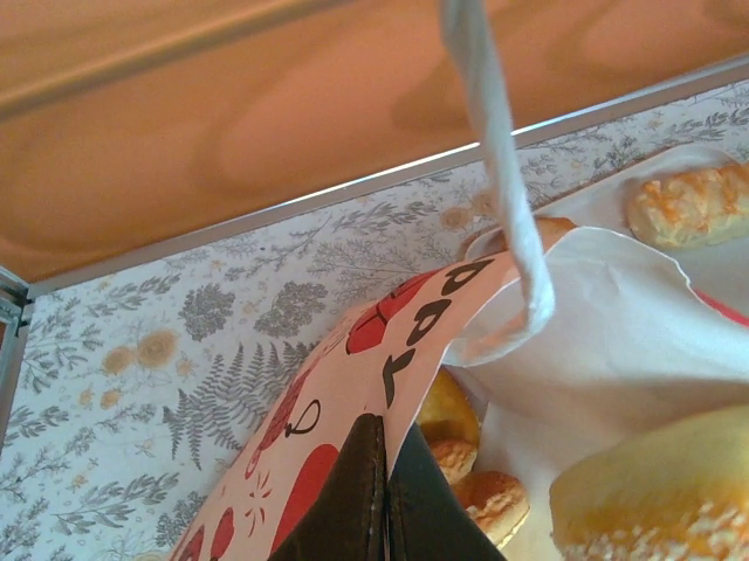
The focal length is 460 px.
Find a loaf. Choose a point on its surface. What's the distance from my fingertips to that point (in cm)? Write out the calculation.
Where the fingertips would meet: at (383, 436), depth ≈ 9.6 cm
Loaf: at (693, 209), depth ≈ 35.6 cm
Ahead = object depth - fingertip depth = 35.6 - 9.6 = 26.0 cm
Right of the fingertips ≈ 24.9 cm
Down from the fingertips ≈ -8.8 cm
Distance = √(ahead² + right² + down²) = √(26.0² + 24.9² + (-8.8)²) = 37.1 cm
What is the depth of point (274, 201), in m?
0.532
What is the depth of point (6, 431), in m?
0.420
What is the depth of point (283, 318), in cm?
42.9
